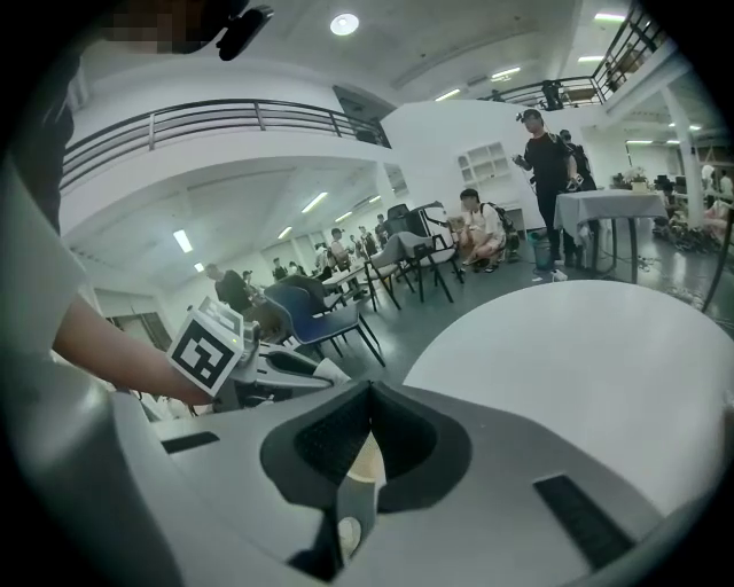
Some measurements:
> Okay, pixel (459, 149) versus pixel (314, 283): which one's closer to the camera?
Pixel (314, 283)
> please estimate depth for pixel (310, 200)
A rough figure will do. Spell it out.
Fourteen feet
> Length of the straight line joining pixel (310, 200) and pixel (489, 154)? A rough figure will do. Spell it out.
Fourteen feet
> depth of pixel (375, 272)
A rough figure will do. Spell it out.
Six feet
